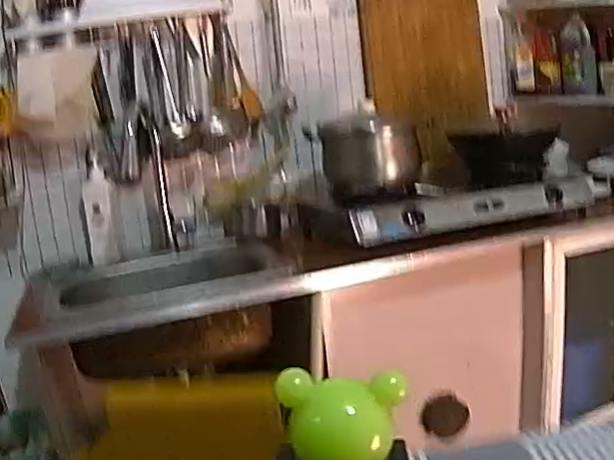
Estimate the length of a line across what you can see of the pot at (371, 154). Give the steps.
True size ≈ 23.2 cm
Opposite edges: (323, 157), (418, 141)
Apparent size = sqrt((418 - 323)^2 + (157 - 141)^2) = 96 px
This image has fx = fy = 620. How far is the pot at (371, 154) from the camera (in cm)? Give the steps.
Distance = focal length * true size / apparent size = 620 * 23.2 / 96 = 149.8 cm
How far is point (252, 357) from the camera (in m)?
1.404
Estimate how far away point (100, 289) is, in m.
1.306
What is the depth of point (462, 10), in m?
1.819
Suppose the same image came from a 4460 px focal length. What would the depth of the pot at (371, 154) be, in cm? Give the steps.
Distance = focal length * true size / apparent size = 4460 * 23.2 / 96 = 1077.8 cm
